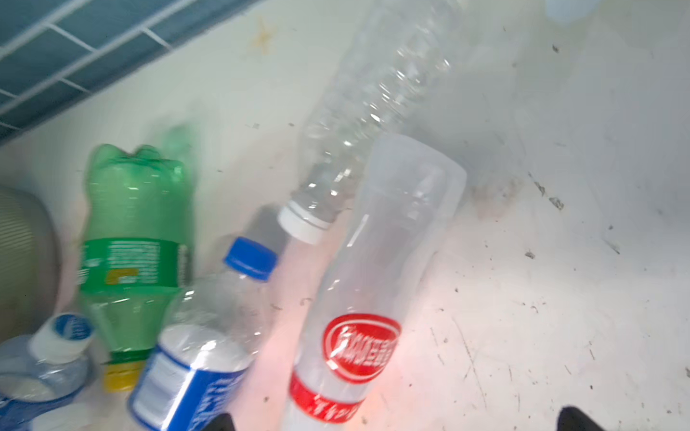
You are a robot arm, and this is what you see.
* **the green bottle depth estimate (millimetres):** 244
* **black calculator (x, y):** not found
